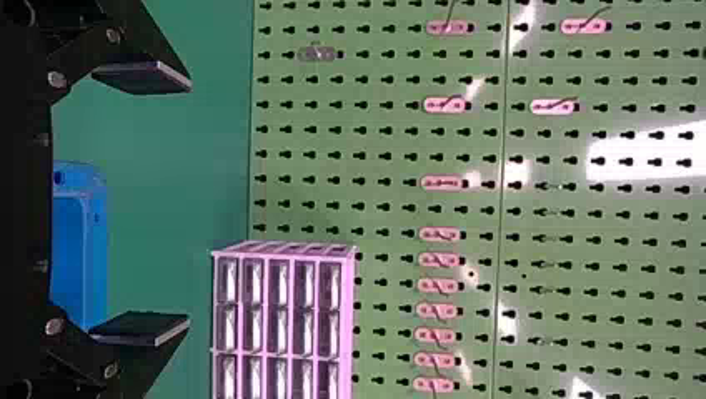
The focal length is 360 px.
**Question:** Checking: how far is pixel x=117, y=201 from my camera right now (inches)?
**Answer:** Somewhere near 14.6in.

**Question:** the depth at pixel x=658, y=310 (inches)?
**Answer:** Depth: 26.2in.

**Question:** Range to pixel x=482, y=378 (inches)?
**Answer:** Around 27.5in.

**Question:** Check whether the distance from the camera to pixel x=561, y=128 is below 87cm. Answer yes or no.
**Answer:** yes

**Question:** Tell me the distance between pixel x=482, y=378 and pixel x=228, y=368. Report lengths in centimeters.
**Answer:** About 47.5cm.

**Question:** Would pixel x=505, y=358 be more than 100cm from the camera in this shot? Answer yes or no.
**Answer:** no

